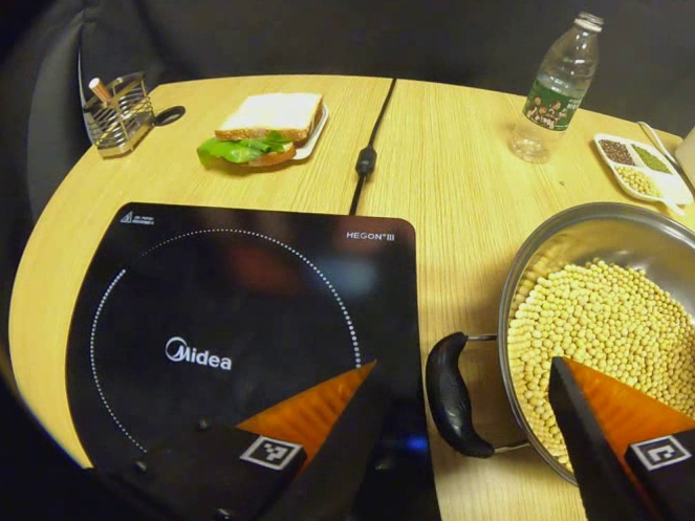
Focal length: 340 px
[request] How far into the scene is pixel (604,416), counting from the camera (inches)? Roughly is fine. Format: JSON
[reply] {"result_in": 3}
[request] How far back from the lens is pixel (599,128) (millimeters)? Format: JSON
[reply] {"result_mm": 393}
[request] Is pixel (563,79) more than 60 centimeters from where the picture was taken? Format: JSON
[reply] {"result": false}
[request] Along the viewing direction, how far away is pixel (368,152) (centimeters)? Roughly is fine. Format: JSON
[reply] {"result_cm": 32}
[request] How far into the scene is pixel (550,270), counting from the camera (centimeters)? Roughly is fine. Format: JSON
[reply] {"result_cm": 23}
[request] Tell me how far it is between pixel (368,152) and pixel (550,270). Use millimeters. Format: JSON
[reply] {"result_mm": 214}
